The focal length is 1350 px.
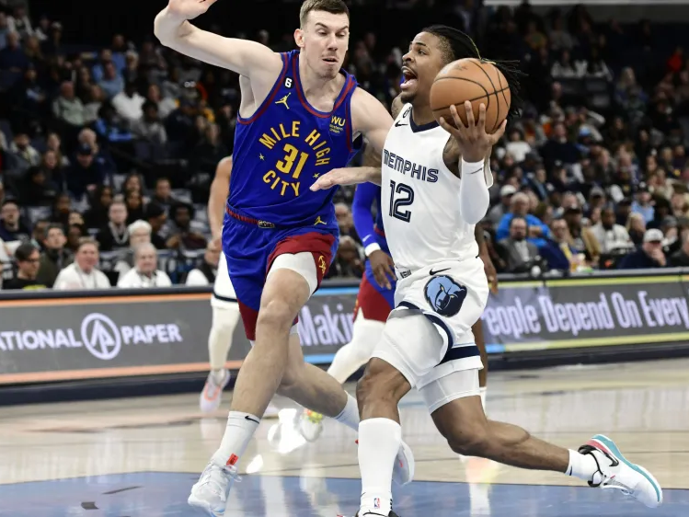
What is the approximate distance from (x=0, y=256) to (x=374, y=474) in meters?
9.69

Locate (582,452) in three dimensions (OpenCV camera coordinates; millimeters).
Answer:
(1104, 897, 6228)

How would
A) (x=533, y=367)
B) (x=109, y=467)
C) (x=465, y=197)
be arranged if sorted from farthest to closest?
(x=533, y=367) → (x=109, y=467) → (x=465, y=197)

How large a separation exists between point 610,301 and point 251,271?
9753mm

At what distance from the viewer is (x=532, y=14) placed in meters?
25.9

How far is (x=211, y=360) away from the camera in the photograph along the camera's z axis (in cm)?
1101

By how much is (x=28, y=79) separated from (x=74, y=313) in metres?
6.69

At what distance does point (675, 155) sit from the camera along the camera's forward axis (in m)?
24.1

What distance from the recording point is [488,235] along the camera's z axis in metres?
16.8

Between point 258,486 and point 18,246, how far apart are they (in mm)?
7294

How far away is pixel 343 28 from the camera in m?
6.59

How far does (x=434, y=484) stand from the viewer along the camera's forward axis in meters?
7.26

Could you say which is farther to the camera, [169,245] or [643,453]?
[169,245]

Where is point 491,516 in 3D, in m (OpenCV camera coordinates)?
(0.67, 1.18, 6.14)

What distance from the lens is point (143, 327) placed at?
41.7ft

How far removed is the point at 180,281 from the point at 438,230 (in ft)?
31.4

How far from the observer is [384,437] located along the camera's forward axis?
18.3ft

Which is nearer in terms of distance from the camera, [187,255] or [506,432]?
[506,432]

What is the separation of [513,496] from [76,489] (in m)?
2.31

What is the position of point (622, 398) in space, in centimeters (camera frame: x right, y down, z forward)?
(239, 121, 1156)

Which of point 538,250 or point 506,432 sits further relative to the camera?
point 538,250

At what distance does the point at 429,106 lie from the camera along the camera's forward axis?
605cm

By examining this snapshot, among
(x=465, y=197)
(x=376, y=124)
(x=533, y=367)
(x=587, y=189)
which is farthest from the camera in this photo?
(x=587, y=189)
